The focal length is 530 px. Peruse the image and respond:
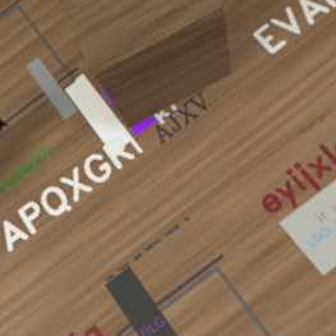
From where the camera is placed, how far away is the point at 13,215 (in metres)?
0.26

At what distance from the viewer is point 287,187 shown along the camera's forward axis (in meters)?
0.24

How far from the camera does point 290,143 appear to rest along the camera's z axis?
24.4cm

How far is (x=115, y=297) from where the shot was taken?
0.24 meters

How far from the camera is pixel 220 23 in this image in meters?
0.22

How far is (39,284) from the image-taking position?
244mm
